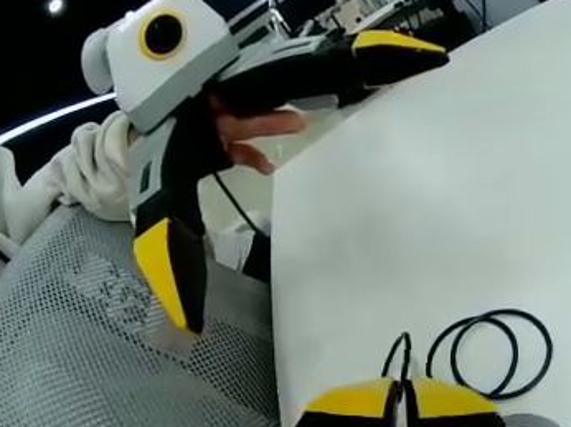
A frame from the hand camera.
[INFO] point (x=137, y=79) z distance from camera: 17.2cm
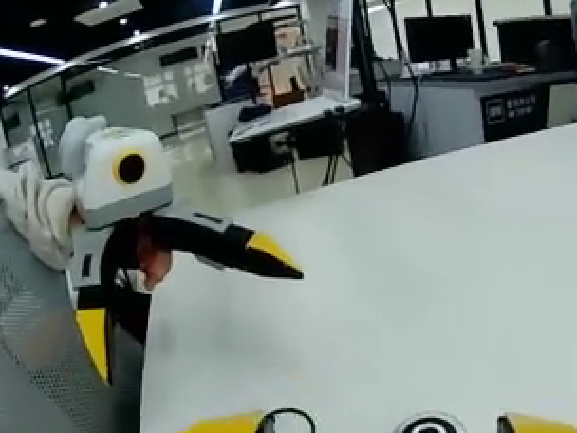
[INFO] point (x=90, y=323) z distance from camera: 21.3cm
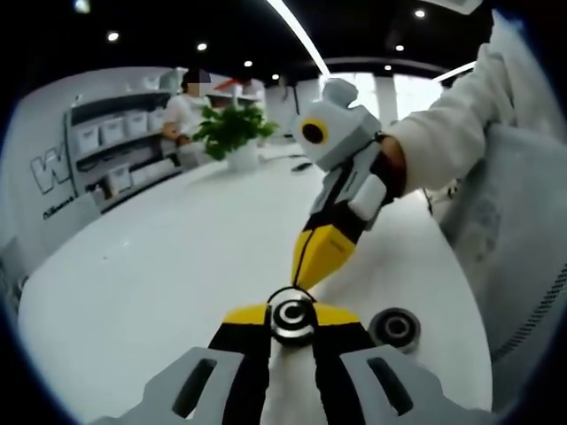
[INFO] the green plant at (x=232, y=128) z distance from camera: 64.7cm
